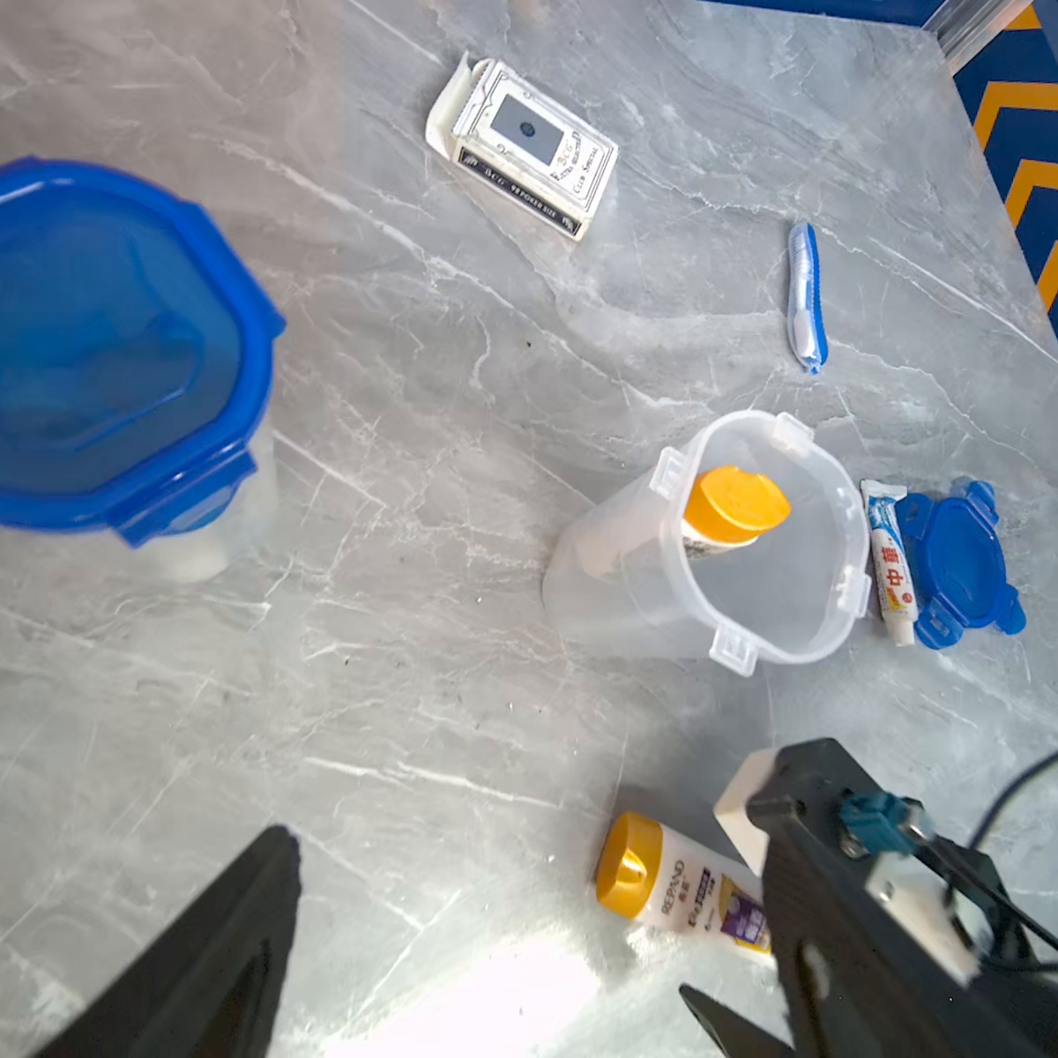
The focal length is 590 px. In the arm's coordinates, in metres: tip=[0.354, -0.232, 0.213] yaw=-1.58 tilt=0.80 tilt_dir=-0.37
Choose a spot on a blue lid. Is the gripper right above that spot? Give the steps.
Blue lid: at (52, 324)
Where the gripper would land: (389, 751)
Offset right in the image ~ -0.098 m
Offset up in the image ~ 0.101 m
Image right, in the arm's axes = (cos(yaw), sin(yaw)) = (cos(-1.58), sin(-1.58)) = (-0.009, -1.000)
Image up, in the arm's axes = (-sin(yaw), cos(yaw)) = (1.000, -0.009)
Move = offset right * image right + offset up * image up = -0.098 * (-0.009, -1.000) + 0.101 * (1.000, -0.009) = (0.102, 0.097) m
Target = tip + move = (0.354, -0.232) + (0.102, 0.097) = (0.456, -0.135) m
Length of the move = sqrt(0.102**2 + 0.097**2) = 0.141 m
Lined up (within 0.02 m)? 0.141 >= 0.02, so no
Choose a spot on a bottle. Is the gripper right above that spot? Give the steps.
Bottle: at (669, 883)
Where the gripper would land: (389, 751)
Offset right in the image ~ 0.131 m
Offset up in the image ~ -0.058 m
Image right, in the arm's axes = (cos(yaw), sin(yaw)) = (cos(-1.58), sin(-1.58)) = (-0.009, -1.000)
Image up, in the arm's axes = (-sin(yaw), cos(yaw)) = (1.000, -0.009)
Move = offset right * image right + offset up * image up = 0.131 * (-0.009, -1.000) + (-0.058) * (1.000, -0.009) = (-0.059, -0.130) m
Target = tip + move = (0.354, -0.232) + (-0.059, -0.130) = (0.295, -0.362) m
Length of the move = sqrt((-0.059)**2 + (-0.130)**2) = 0.143 m
Lined up (within 0.02 m)? 0.143 >= 0.02, so no
